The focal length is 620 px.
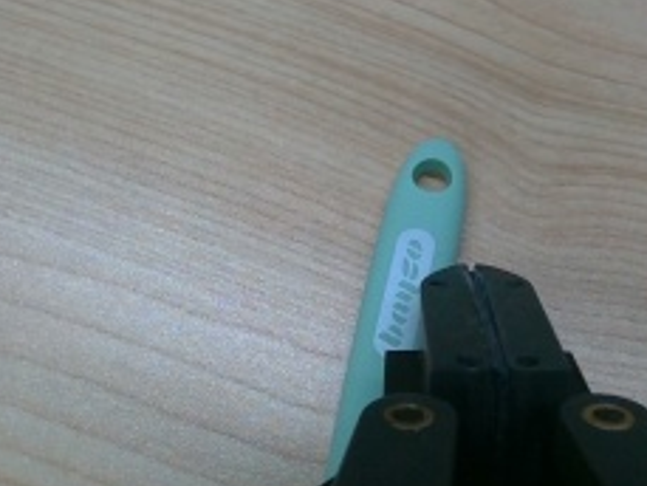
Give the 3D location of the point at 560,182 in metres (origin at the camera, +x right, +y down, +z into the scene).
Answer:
(0.048, -0.012, 0.120)

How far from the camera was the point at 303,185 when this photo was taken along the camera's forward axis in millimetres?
127

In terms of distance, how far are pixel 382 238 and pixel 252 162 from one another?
0.110 feet

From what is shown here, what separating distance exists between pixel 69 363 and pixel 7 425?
14mm

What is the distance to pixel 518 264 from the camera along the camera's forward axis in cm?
11.5

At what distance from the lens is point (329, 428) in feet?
0.355

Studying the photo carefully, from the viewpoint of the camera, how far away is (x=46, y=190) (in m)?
0.133

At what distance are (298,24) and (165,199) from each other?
4.9 cm

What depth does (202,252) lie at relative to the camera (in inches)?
4.87

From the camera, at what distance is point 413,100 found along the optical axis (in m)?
0.131

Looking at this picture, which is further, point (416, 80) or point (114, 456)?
point (416, 80)

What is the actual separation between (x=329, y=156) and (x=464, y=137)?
28 millimetres

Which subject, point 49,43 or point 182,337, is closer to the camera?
point 182,337

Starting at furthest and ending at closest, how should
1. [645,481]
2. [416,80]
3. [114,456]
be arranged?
[416,80] > [114,456] > [645,481]

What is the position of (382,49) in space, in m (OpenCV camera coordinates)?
(0.013, -0.042, 0.136)

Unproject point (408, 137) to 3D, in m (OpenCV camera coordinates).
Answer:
(0.018, -0.022, 0.128)

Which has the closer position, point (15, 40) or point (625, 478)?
point (625, 478)

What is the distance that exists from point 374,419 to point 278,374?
0.153ft

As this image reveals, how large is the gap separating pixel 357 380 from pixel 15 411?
64 millimetres

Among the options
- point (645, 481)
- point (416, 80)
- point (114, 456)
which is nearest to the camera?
point (645, 481)

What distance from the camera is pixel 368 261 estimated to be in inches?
4.68

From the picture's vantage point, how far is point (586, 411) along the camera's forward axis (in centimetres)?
6.6

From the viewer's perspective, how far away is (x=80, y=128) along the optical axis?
13.7 cm
